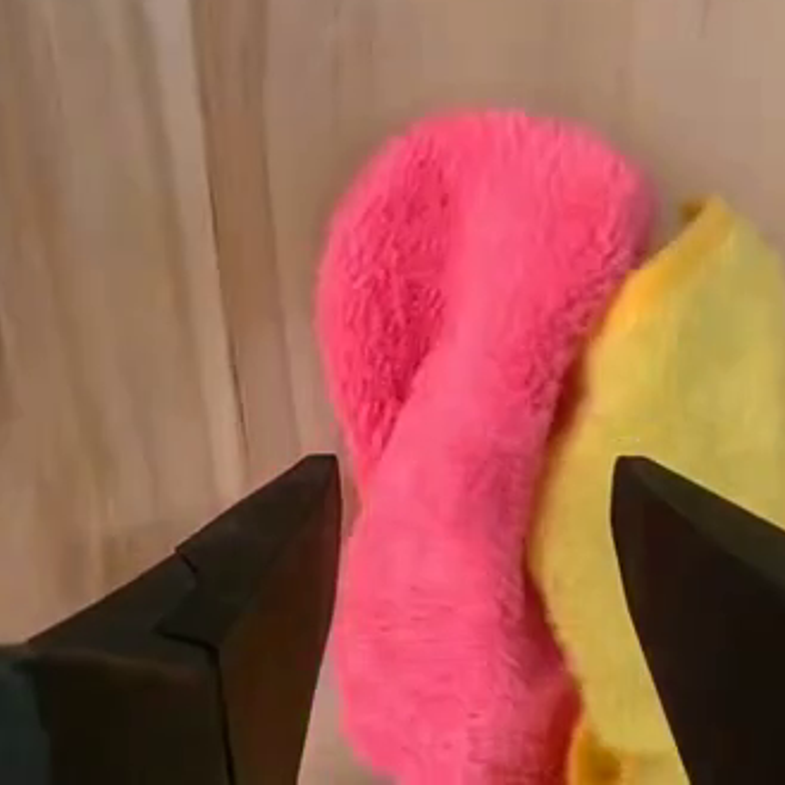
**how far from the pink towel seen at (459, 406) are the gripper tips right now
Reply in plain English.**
The distance separating the pink towel seen at (459, 406) from the fingertips is 33mm.

